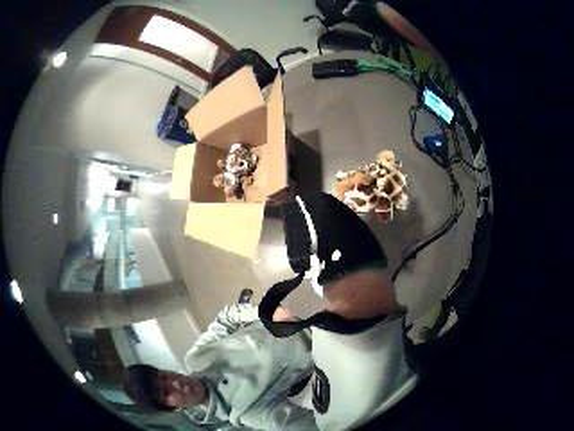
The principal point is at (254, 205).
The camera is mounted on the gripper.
depth order the spot at pixel [214, 284] vs the spot at pixel [246, 126] - farther:
spot at pixel [214, 284]
the spot at pixel [298, 108] depth from viewpoint (mm):
364
the spot at pixel [343, 112] camera distance (mm):
287
distance camera to the spot at pixel [334, 112] (mm):
301
